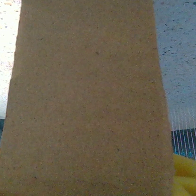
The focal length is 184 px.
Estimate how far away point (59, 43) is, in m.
0.063
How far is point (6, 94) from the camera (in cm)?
35.6
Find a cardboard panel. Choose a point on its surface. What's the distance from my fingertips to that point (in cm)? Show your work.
Where the fingertips would meet: pixel (78, 150), depth ≈ 9.3 cm
Cardboard panel: pixel (85, 88), depth ≈ 5.8 cm
Forward = object depth − fingertip depth = 5.8 − 9.3 = -3.5 cm
Right of the fingertips ≈ 0.2 cm
Down from the fingertips ≈ -3.3 cm
Distance = √(forward² + right² + down²) = √((-3.5)² + 0.2² + (-3.3)²) = 4.8 cm
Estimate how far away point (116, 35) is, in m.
0.063
